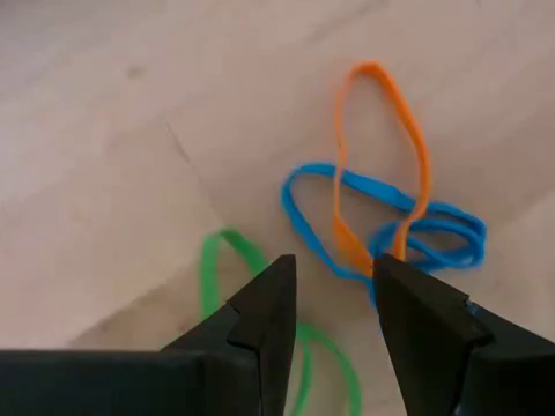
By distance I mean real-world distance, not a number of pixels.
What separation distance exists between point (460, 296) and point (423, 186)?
63 millimetres

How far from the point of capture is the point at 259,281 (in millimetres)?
86

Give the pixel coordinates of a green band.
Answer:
(211,279)

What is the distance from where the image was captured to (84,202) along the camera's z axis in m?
0.126

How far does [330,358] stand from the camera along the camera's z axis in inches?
5.08

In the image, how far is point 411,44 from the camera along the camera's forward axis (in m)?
0.135

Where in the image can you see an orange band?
(379, 150)

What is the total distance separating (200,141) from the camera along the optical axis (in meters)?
0.129

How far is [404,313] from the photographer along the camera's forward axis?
0.081 m

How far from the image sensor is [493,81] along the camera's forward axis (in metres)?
0.137

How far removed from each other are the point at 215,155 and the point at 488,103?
0.103 meters

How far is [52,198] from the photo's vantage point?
12.5cm

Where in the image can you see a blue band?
[389,225]

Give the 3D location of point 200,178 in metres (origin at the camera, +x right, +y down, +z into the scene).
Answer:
(-0.026, -0.010, 0.128)

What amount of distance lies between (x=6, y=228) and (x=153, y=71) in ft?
0.228

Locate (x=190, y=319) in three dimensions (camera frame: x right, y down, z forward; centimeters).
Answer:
(-2.9, 3.7, 12.7)

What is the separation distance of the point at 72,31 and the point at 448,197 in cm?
14.1
